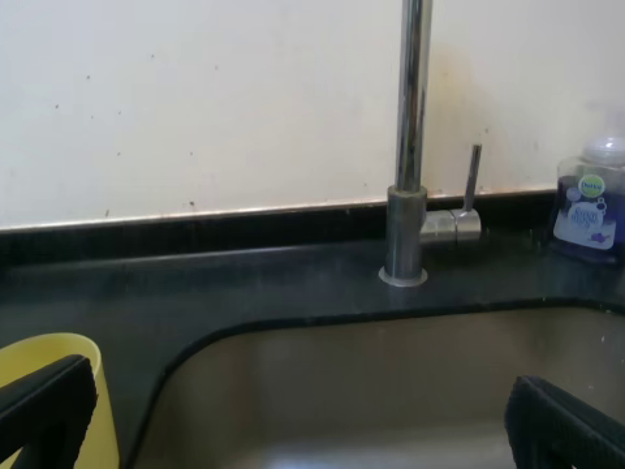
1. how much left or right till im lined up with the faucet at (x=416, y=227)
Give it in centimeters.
Measured sideways from the fingers, the position of the faucet at (x=416, y=227) is 10.7 cm right.
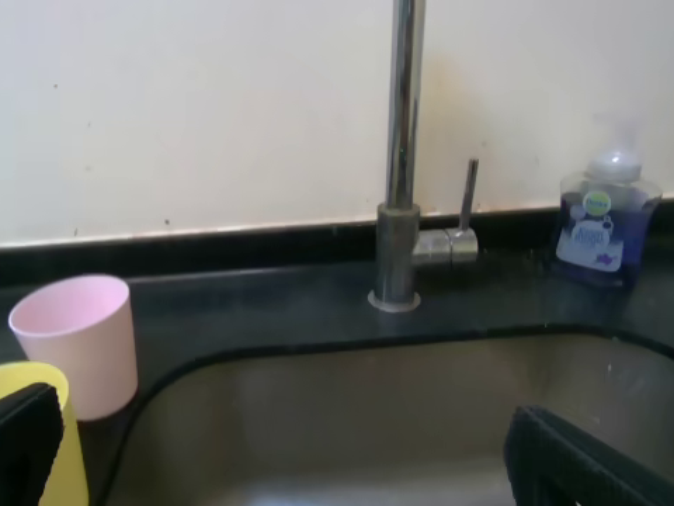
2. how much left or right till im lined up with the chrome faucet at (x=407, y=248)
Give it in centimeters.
Measured sideways from the fingers, the position of the chrome faucet at (x=407, y=248) is 10.7 cm right.
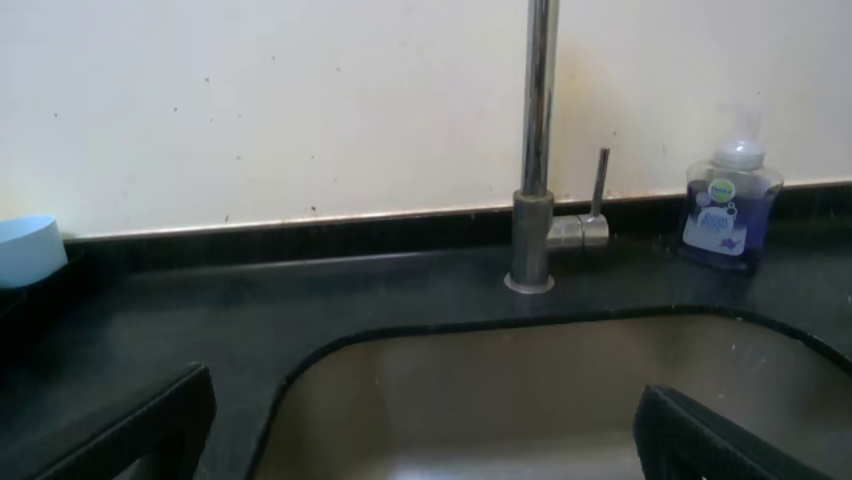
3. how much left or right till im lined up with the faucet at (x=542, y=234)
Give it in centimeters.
Measured sideways from the fingers, the position of the faucet at (x=542, y=234) is 10.7 cm right.
